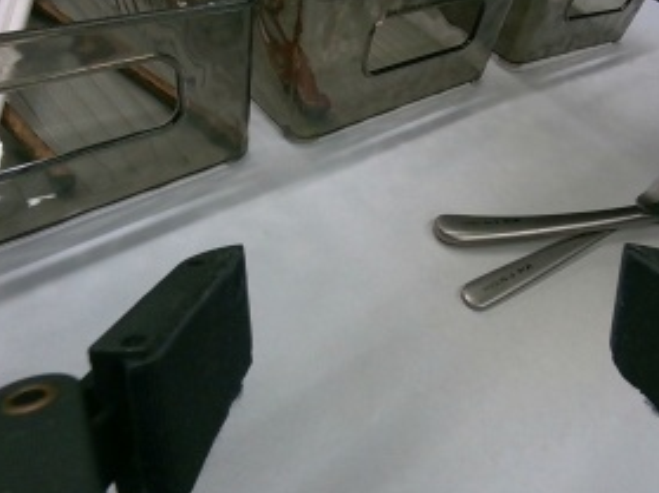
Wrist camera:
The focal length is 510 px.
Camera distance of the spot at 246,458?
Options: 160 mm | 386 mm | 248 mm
160 mm
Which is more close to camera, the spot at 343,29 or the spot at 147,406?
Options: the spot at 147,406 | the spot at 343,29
the spot at 147,406
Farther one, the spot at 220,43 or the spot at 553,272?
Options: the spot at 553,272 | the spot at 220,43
the spot at 553,272
